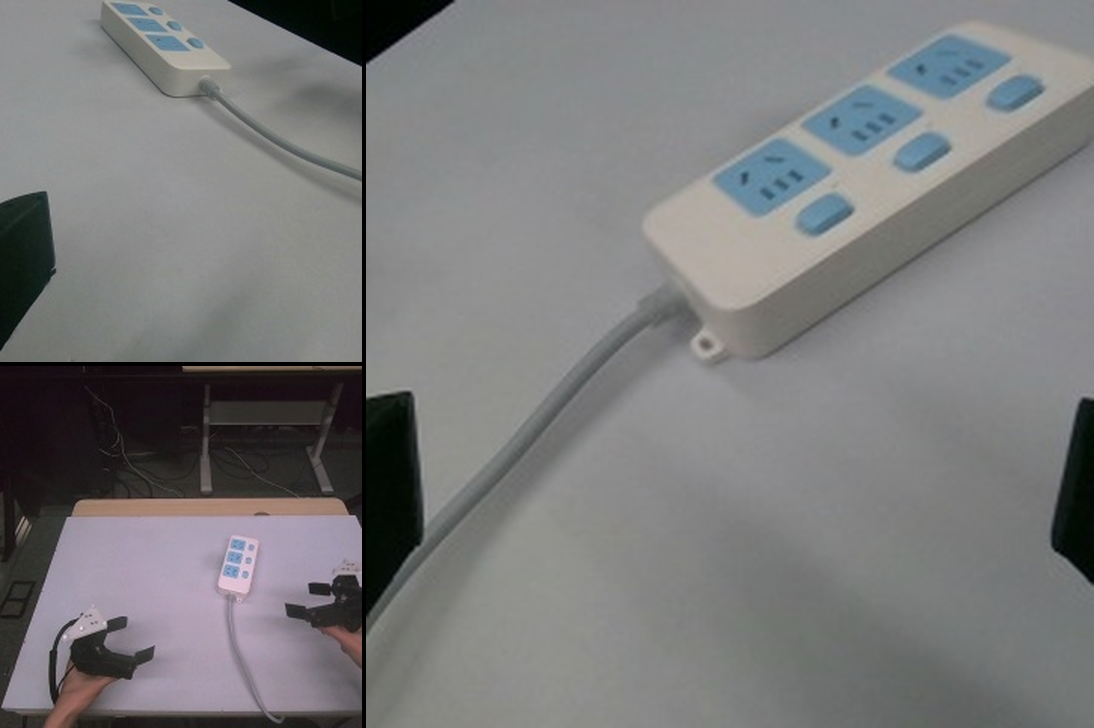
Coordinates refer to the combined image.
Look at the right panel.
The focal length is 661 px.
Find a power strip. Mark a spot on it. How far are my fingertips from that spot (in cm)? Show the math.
Where the fingertips would meet: pixel (720, 414), depth ≈ 11.2 cm
Power strip: pixel (885, 162), depth ≈ 23.1 cm
Ahead = object depth - fingertip depth = 23.1 - 11.2 = 11.9 cm
Right of the fingertips ≈ 6.8 cm
Down from the fingertips ≈ -8.0 cm
Distance = √(ahead² + right² + down²) = √(11.9² + 6.8² + (-8.0)²) = 15.9 cm
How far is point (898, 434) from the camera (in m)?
0.198
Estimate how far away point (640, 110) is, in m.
0.356
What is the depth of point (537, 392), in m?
0.256
